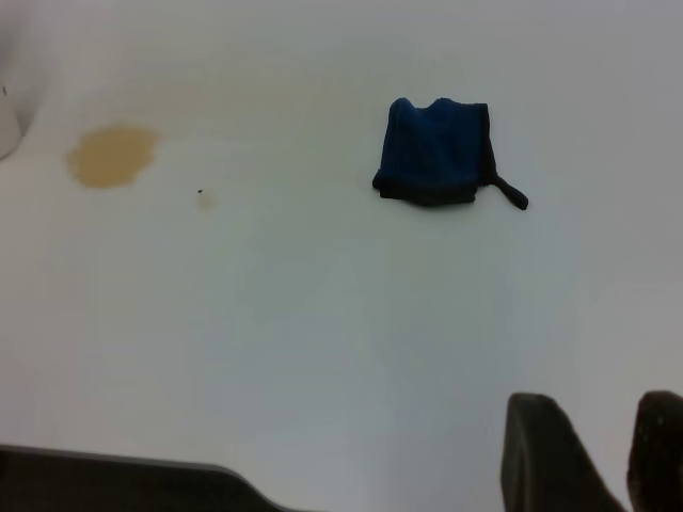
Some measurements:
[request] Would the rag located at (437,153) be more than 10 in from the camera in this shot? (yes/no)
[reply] yes
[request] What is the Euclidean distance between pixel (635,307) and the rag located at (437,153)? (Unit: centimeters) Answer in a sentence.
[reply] Between pixel (635,307) and the rag located at (437,153), the distance is 21.4 cm.
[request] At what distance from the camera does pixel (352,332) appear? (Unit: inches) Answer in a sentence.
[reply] The range from the camera to pixel (352,332) is 20.3 in.
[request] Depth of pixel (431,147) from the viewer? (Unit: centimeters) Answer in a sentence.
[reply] The camera sees pixel (431,147) at a depth of 60.0 cm.
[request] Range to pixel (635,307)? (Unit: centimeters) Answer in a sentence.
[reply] The camera sees pixel (635,307) at a depth of 52.0 cm.
